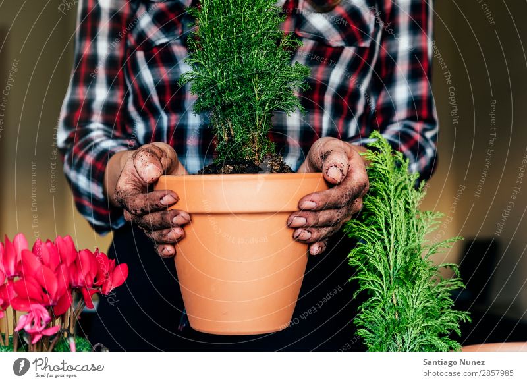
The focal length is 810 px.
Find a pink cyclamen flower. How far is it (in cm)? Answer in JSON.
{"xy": [84, 274], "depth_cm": 76.3}
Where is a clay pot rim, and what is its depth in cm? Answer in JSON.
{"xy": [241, 192], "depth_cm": 79.4}
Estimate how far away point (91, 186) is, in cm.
109.2
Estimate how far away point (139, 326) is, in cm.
111.2
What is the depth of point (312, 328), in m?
1.028
